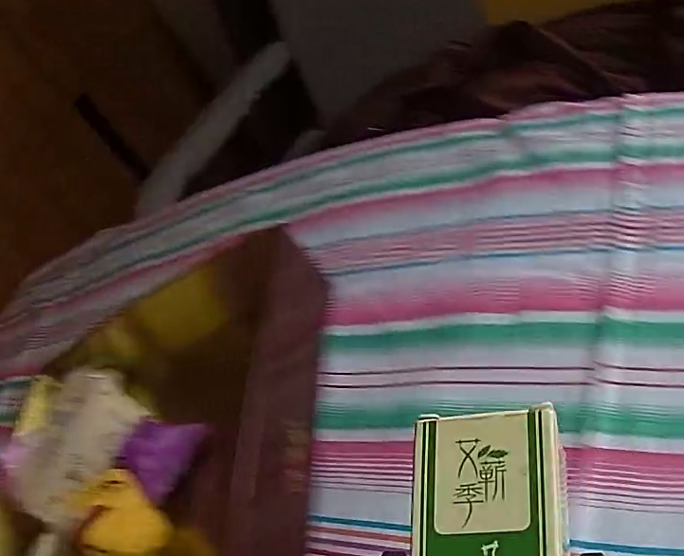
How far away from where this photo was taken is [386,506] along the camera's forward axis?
0.233 metres

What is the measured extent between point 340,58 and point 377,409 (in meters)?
0.885

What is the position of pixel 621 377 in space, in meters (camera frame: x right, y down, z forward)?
(0.115, 0.039, 0.218)

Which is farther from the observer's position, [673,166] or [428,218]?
[428,218]

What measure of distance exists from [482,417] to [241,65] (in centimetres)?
123.2

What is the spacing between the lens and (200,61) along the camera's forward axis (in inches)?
59.42

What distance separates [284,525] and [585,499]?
0.401 ft

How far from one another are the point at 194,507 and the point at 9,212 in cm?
102.2

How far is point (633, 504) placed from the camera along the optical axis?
0.584ft

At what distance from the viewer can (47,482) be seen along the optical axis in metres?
0.316

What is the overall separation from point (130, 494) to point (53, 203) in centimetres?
105.1

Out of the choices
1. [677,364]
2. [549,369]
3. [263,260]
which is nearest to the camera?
[677,364]

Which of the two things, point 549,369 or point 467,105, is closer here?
point 549,369

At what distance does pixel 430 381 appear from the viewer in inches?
10.61

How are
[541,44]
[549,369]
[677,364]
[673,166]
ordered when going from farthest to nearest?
[541,44] > [673,166] > [549,369] > [677,364]

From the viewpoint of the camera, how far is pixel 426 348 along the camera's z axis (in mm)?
286

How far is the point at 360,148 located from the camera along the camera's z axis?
489 mm

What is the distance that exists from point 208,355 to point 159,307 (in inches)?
2.01

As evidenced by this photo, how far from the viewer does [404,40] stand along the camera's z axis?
3.101ft

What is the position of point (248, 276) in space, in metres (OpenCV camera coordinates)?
(-0.060, -0.002, 0.373)

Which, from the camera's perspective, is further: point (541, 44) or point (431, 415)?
point (541, 44)

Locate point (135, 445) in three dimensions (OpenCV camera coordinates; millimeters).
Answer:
(-126, 91, 322)

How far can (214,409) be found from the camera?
349mm
